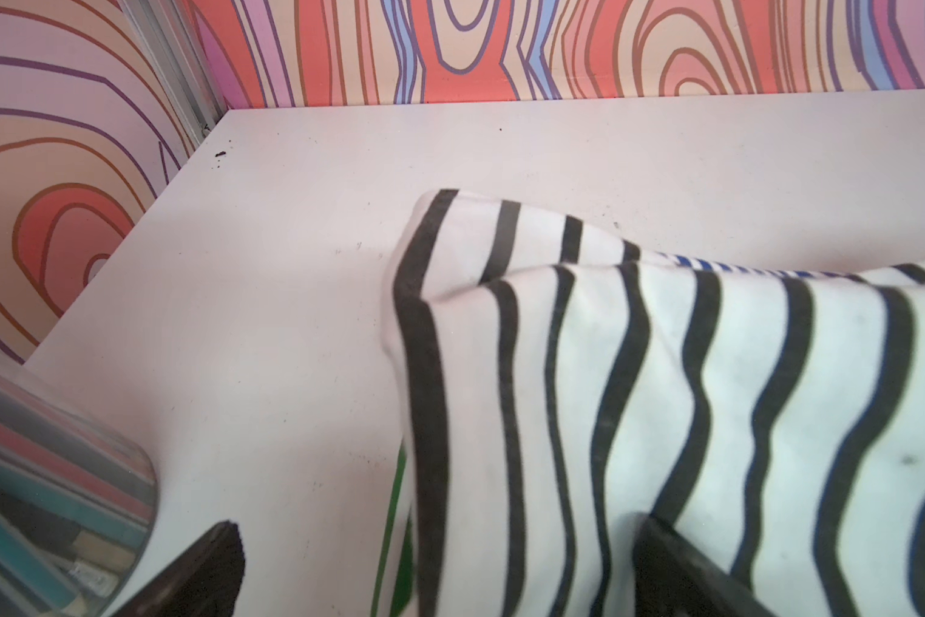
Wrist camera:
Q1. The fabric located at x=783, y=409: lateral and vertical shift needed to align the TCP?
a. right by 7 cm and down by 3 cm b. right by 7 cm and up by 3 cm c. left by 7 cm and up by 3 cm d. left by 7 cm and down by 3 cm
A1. b

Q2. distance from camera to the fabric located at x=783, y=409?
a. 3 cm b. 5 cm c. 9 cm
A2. c

